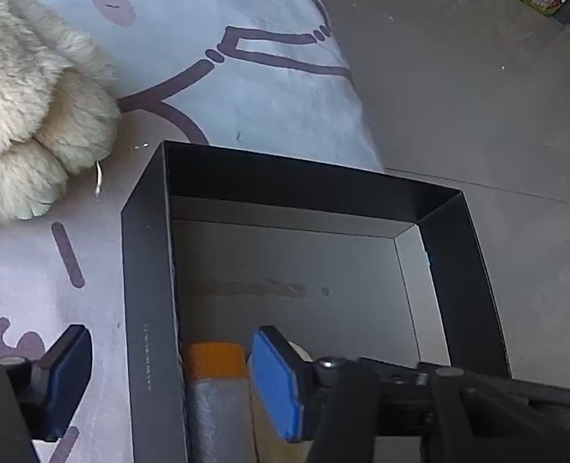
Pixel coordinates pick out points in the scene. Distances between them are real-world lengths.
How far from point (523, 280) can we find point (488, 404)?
765mm

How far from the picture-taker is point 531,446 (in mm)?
72

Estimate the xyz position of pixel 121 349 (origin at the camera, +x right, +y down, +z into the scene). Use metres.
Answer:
(-0.078, 0.058, 0.246)

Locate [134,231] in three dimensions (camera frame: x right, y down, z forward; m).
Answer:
(-0.073, 0.000, 0.252)

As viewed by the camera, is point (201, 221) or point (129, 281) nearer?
point (129, 281)

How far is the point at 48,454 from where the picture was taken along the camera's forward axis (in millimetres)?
208

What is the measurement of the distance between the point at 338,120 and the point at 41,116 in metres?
0.248

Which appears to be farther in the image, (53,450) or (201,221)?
(201,221)

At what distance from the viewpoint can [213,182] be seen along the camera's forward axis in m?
0.266

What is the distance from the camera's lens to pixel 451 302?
0.331m

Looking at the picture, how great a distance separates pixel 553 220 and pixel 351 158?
0.700 metres

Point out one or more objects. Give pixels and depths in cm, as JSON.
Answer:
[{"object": "box", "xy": [150, 265], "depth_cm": 22.5}]

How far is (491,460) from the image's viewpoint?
0.070 meters

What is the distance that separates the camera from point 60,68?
0.221 metres

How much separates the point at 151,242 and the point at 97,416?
8.6 cm

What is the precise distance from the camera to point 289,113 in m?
0.382

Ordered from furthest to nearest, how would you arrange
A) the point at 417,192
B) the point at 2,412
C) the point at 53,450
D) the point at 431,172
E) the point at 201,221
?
the point at 431,172 → the point at 417,192 → the point at 201,221 → the point at 53,450 → the point at 2,412

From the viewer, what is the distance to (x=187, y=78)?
0.347 metres
